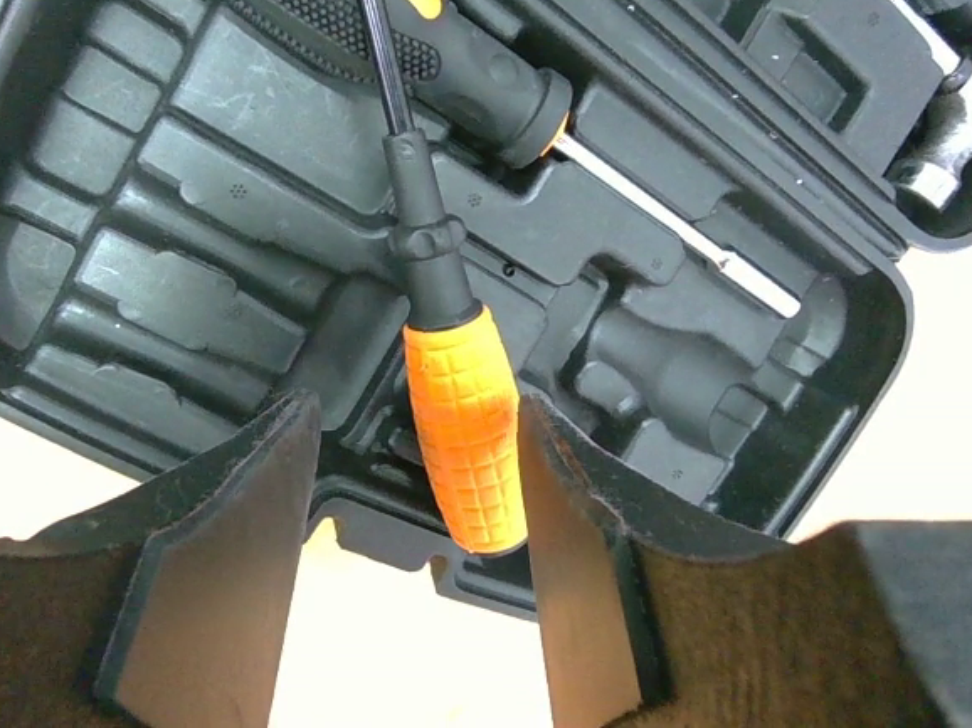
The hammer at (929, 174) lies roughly 178 mm from the fingertips.
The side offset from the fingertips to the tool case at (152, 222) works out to 59 mm to the left.
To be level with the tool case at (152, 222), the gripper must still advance 30 mm.
